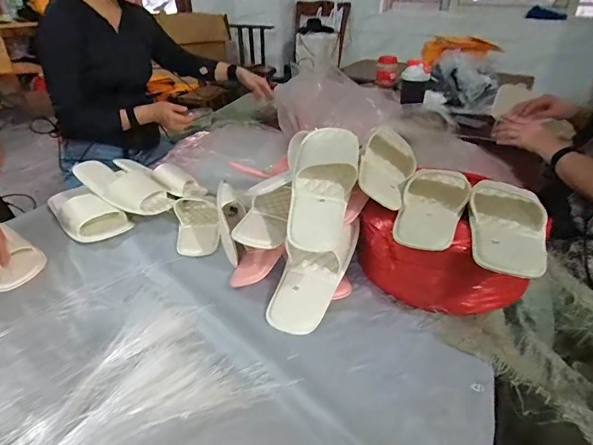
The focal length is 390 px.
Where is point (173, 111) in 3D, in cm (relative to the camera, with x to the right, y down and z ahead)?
(-36.8, -33.3, 115.6)

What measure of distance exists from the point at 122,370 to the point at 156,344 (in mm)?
51

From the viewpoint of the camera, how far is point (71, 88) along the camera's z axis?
1.083m

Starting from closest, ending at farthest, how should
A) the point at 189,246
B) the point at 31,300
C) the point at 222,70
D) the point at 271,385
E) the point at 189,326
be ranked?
the point at 271,385, the point at 189,326, the point at 31,300, the point at 189,246, the point at 222,70

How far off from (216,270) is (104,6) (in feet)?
3.096

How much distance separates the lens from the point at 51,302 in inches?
24.03

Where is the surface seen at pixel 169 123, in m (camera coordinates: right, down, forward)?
(-0.389, -0.303, 1.178)

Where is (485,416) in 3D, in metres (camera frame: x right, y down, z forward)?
(0.225, 0.231, 0.459)

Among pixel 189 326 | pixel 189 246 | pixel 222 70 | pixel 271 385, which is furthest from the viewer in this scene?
pixel 222 70

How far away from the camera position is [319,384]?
0.481m

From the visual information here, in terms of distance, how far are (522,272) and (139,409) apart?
483 millimetres

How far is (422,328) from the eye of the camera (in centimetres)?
56.3

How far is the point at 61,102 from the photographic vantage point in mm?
1103

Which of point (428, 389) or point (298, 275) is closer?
point (428, 389)

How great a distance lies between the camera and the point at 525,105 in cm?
111.6

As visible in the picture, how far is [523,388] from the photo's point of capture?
0.509m

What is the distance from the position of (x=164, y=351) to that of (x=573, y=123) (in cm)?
117.3

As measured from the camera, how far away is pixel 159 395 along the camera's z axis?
0.458 metres

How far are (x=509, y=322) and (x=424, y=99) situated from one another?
142.4 cm

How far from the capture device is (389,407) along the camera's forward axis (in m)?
0.467

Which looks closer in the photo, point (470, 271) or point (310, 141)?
point (470, 271)

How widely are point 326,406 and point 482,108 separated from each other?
1.336 meters

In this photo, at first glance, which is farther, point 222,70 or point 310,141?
point 222,70
